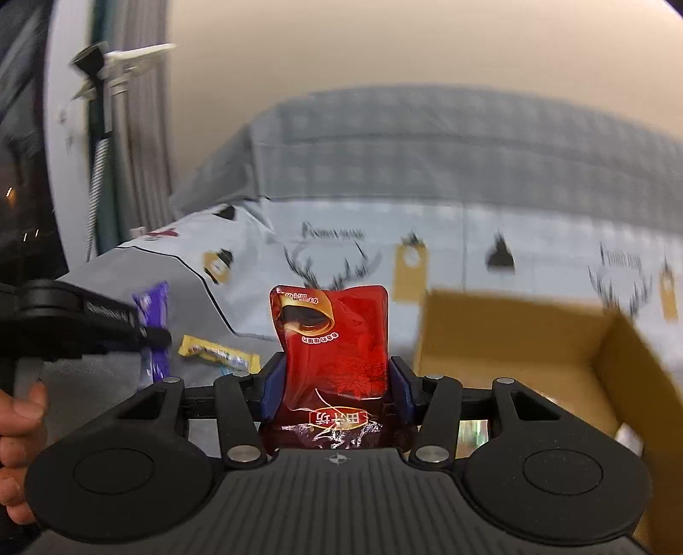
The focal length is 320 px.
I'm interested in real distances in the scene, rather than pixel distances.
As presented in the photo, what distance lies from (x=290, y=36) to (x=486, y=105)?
0.564 m

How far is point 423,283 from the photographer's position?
556 mm

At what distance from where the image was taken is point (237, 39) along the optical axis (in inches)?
27.79

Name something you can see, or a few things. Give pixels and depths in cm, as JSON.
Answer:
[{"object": "red snack pouch", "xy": [337, 342], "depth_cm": 15.0}]

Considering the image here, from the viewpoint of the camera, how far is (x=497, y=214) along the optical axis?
53.7cm

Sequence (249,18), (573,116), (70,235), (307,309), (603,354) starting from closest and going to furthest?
(307,309)
(603,354)
(573,116)
(249,18)
(70,235)

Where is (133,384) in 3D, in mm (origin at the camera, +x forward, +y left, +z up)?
(328, 259, -123)

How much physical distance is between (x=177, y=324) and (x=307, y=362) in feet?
1.151

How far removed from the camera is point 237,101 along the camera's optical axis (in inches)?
31.30

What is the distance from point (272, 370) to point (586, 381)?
1.412 feet

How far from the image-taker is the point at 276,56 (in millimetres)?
709

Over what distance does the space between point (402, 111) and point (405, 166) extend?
118 mm

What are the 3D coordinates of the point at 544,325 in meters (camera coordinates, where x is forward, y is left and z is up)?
(0.340, -0.257, -0.049)

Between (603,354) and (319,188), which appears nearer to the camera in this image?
(603,354)

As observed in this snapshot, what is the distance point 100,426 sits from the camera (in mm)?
55

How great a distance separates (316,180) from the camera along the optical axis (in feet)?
2.061

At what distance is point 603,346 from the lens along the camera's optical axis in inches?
12.58

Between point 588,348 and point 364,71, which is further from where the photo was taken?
point 364,71
